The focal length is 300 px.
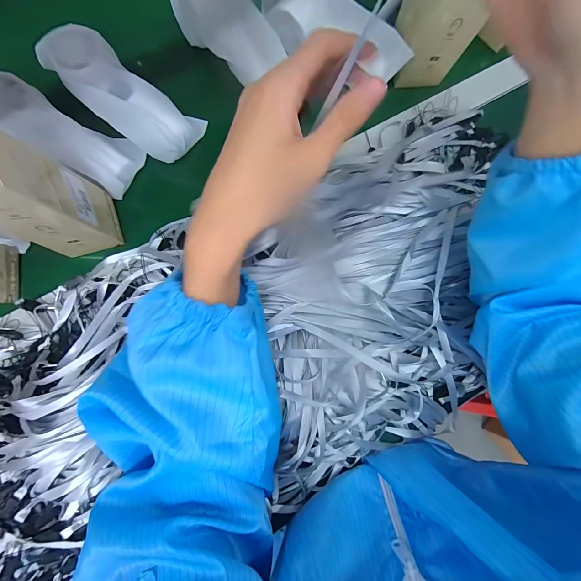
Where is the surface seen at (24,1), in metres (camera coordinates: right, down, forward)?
(-0.401, -0.436, 0.457)

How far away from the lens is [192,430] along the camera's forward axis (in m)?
0.188

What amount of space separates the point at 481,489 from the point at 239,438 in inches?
9.32

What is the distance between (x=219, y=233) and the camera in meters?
0.178

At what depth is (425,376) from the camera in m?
0.326

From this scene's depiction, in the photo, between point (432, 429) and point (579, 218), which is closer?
point (579, 218)

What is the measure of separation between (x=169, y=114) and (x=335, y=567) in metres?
0.461

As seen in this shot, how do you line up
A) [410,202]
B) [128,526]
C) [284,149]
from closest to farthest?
[284,149] → [128,526] → [410,202]

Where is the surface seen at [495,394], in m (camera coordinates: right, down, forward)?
(0.203, 0.103, 0.299)

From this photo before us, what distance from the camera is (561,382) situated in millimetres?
228

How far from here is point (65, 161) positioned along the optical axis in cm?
32.2

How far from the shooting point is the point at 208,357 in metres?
0.185

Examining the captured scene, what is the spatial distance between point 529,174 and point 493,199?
0.026 meters

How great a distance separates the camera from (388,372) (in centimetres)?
30.1

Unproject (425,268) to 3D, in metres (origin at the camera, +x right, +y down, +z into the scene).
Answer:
(0.140, -0.022, 0.312)

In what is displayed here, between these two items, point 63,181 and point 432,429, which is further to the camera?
point 432,429

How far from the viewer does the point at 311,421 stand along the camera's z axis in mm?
287

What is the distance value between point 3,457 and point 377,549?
0.324 metres

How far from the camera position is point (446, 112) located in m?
0.385

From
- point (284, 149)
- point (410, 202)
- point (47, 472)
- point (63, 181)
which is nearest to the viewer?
point (284, 149)

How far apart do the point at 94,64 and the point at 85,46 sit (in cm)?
2.0

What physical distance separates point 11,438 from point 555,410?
434 millimetres

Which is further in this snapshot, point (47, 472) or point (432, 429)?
point (432, 429)
